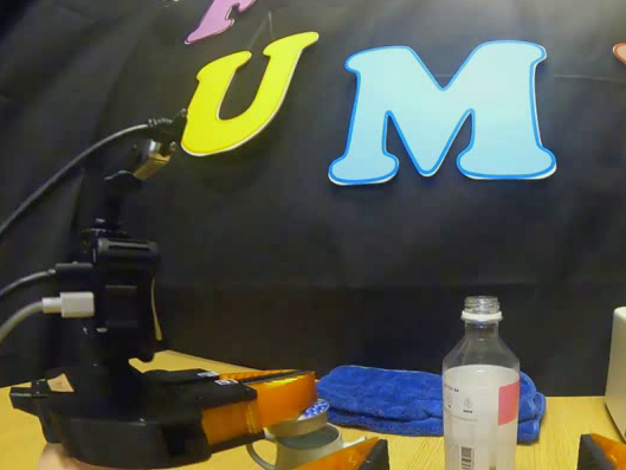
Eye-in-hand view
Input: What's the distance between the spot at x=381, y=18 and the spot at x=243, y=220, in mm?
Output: Somewhere around 525 mm.
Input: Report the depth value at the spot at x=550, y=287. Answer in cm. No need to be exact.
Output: About 46 cm from the camera.
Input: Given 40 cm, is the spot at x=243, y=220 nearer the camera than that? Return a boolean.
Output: false
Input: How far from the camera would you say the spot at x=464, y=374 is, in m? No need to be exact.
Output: I'd estimate 0.23 m.
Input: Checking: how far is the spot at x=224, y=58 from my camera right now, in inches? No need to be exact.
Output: It's about 32 in away.
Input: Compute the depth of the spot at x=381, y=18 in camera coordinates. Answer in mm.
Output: 667 mm from the camera.
